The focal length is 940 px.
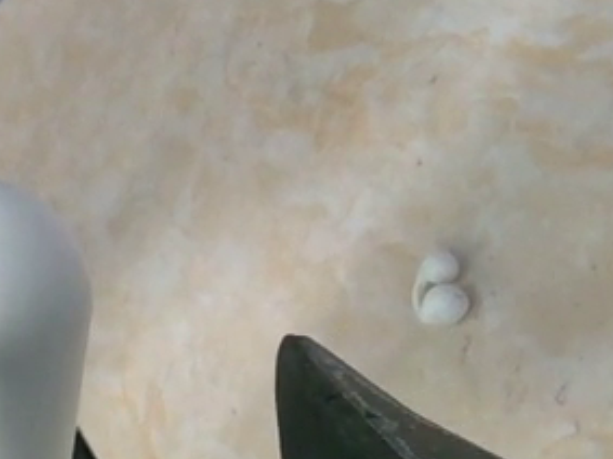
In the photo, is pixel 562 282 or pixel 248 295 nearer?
pixel 562 282

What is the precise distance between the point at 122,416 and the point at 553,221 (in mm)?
231

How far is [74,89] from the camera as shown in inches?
22.86

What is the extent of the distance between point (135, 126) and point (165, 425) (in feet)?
0.58

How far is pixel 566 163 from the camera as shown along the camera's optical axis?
1.187 feet

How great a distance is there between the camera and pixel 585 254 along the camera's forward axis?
1.140 feet

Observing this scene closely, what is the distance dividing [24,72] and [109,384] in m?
0.26

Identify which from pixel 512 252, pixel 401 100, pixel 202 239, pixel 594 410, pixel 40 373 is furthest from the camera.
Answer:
pixel 202 239

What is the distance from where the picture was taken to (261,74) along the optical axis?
475 millimetres

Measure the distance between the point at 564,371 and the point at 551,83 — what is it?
108 mm

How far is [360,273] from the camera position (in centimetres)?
40.3

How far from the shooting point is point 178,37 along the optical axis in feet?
1.73

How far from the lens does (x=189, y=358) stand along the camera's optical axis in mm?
451

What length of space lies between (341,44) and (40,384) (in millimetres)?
324

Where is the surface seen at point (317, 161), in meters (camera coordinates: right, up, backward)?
(0.003, 0.031, -0.437)

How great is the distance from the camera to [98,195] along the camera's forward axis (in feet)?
1.75

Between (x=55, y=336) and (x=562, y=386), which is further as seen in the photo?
(x=562, y=386)

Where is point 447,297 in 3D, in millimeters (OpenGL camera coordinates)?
(49, -25, -361)

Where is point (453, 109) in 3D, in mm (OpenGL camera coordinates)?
(57, 48, -398)

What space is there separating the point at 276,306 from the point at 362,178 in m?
0.07

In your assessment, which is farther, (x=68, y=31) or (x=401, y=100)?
(x=68, y=31)

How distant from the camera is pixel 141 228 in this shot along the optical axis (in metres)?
0.50

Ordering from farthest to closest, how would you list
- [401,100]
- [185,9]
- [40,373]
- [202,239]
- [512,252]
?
[185,9] > [202,239] > [401,100] > [512,252] > [40,373]
